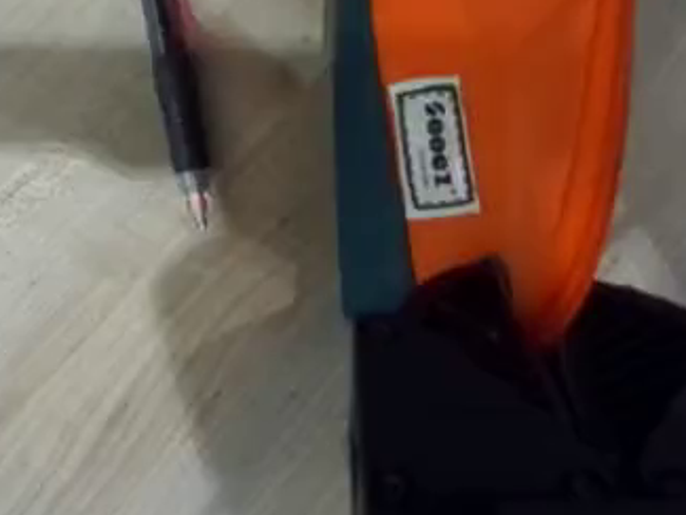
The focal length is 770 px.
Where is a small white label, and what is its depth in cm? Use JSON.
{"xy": [425, 100], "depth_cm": 17.1}
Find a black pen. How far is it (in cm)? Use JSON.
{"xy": [186, 142], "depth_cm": 22.4}
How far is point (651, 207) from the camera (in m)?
0.274
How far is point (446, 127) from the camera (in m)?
0.167
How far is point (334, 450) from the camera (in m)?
0.248
